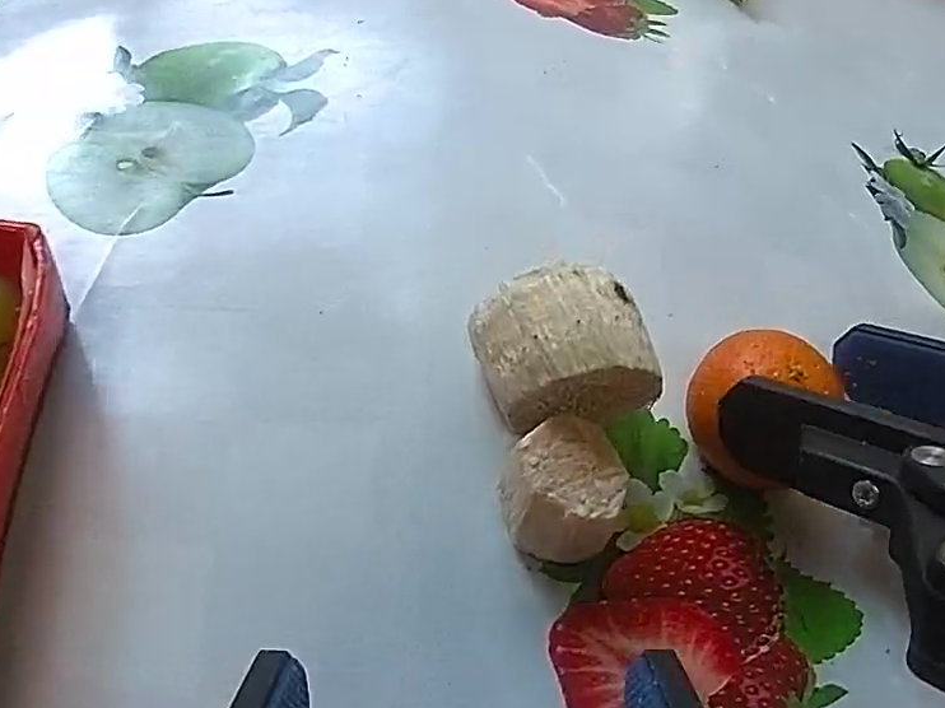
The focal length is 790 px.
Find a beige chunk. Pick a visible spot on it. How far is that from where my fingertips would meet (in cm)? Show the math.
Where the fingertips would meet: pixel (461, 671), depth ≈ 13.1 cm
Beige chunk: pixel (563, 340), depth ≈ 14.7 cm
Ahead = object depth - fingertip depth = 14.7 - 13.1 = 1.6 cm
Right of the fingertips ≈ 1.9 cm
Down from the fingertips ≈ -5.9 cm
Total distance = √(ahead² + right² + down²) = √(1.6² + 1.9² + (-5.9)²) = 6.4 cm
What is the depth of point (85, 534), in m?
0.144
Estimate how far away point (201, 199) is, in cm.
19.0
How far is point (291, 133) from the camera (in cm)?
20.7
